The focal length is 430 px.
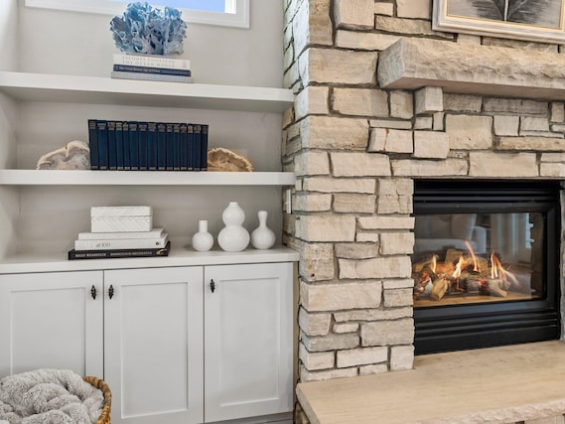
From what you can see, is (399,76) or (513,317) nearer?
(399,76)

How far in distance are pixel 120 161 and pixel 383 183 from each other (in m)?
1.12

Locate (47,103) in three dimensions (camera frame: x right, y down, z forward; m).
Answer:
(-1.10, -0.50, 2.03)

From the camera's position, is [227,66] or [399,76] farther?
[227,66]

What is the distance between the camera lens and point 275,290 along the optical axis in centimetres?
194

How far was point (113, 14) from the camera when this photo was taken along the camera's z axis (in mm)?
2077

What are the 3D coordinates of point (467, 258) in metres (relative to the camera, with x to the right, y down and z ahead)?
(0.97, 0.24, 2.26)

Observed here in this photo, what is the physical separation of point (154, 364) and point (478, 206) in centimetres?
168

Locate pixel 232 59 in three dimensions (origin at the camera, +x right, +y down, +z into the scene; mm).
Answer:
(-254, -783, 2220)

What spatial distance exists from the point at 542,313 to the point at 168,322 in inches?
75.0

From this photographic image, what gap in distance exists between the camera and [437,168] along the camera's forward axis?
1.91m

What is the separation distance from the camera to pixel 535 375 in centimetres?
185

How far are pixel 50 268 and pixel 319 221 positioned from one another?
1.09 metres

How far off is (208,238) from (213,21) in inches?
43.0

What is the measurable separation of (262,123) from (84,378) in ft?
4.64

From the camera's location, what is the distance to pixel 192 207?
219 cm

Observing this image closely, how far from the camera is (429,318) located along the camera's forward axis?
2127 mm

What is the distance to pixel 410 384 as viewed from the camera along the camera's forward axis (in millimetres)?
1793

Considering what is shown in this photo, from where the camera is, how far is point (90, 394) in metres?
1.59

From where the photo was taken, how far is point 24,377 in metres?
1.58

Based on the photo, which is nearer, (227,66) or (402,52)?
(402,52)
